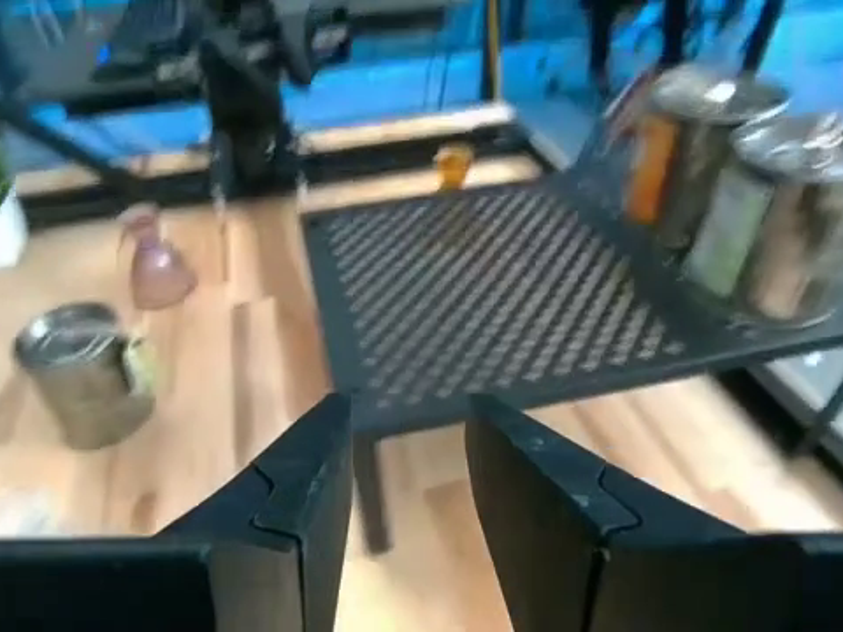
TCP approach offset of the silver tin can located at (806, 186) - 17 cm.
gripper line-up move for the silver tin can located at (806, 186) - 20 cm to the right; 2 cm up.
